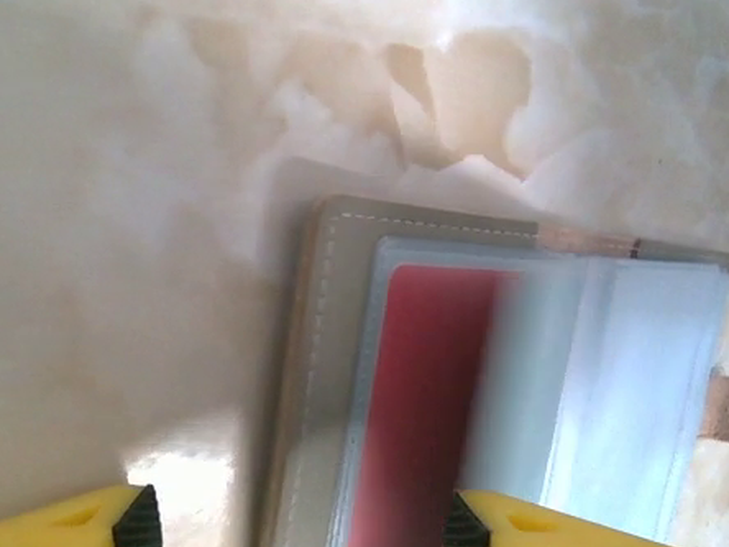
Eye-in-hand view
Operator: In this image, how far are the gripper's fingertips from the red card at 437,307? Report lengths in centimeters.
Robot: 4.5 cm.
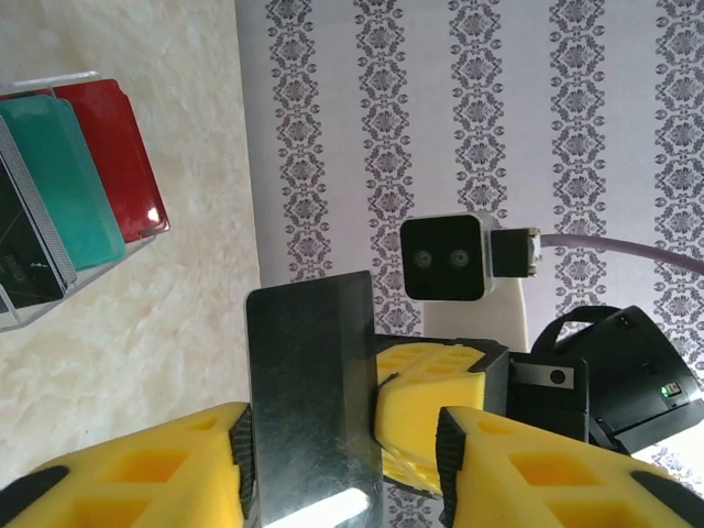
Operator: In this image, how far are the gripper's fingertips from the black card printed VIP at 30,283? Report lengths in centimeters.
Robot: 18.9 cm.
